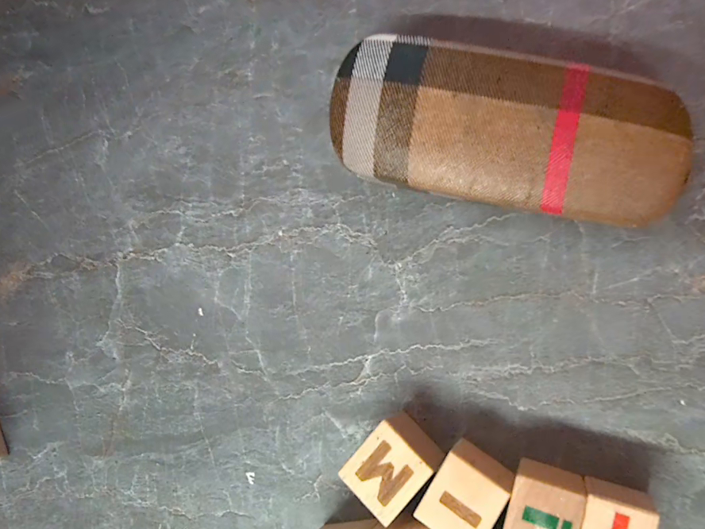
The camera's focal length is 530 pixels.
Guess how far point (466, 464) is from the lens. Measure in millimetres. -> Depth: 214 mm.
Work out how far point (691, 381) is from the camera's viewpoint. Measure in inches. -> Around 8.2 in.
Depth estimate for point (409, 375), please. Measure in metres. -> Estimated at 0.258 m.
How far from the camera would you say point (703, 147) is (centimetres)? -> 21.9 cm.
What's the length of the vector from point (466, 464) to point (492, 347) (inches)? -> Best guess: 2.1 in.
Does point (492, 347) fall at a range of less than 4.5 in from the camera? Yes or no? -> no
